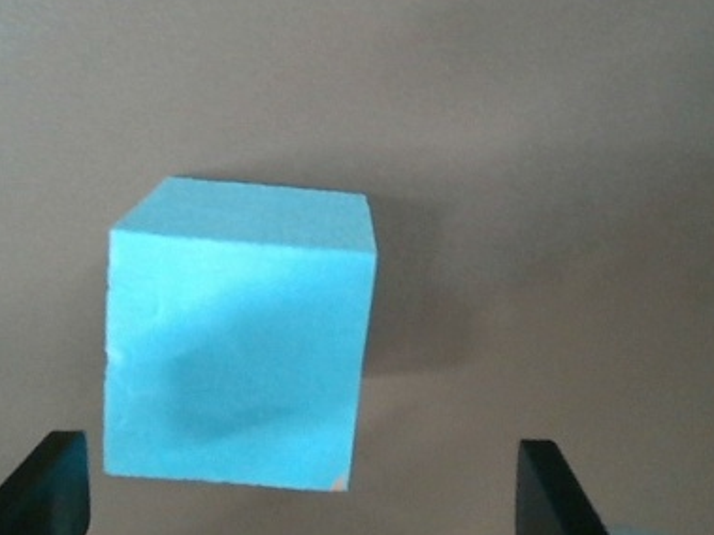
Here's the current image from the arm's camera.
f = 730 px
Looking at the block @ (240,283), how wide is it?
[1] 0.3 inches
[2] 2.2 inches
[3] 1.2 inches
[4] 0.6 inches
2
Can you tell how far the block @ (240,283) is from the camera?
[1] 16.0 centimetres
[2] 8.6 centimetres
1
